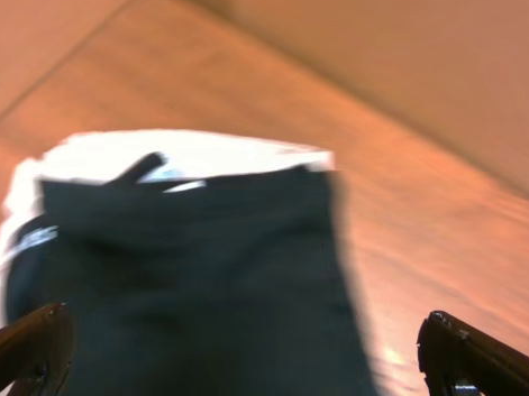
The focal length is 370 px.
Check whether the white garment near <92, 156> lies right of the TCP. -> no
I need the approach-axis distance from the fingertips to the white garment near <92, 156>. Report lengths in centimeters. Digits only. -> 27.7
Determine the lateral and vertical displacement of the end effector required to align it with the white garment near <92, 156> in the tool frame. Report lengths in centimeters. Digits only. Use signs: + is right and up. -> (-15.9, -5.5)
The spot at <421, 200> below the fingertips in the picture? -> no
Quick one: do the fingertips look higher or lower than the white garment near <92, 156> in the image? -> lower
